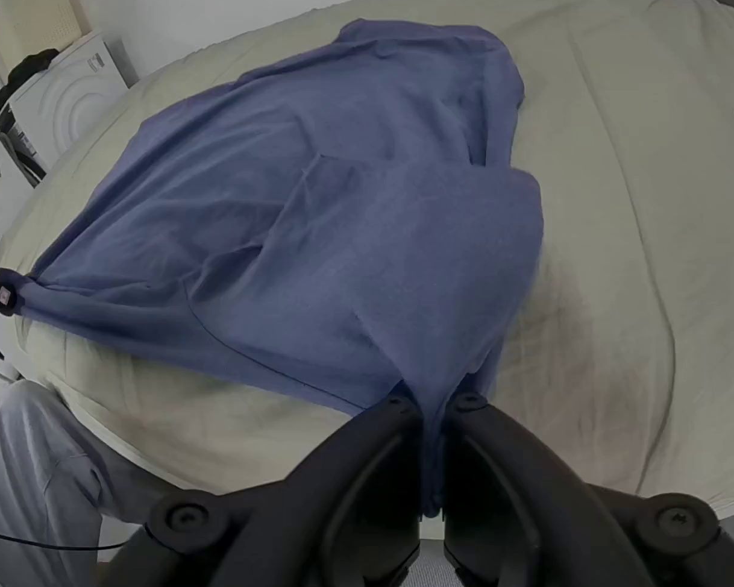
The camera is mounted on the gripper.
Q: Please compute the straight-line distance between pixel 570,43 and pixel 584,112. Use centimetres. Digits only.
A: 17.2
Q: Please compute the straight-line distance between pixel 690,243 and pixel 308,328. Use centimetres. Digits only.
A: 24.0
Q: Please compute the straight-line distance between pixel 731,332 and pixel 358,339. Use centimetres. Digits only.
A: 21.0
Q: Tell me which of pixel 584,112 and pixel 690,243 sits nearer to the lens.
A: pixel 690,243
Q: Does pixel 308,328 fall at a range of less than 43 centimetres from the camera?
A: Yep.
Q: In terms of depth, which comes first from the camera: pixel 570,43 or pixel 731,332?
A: pixel 731,332
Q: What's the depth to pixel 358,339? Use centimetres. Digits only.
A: 18.0
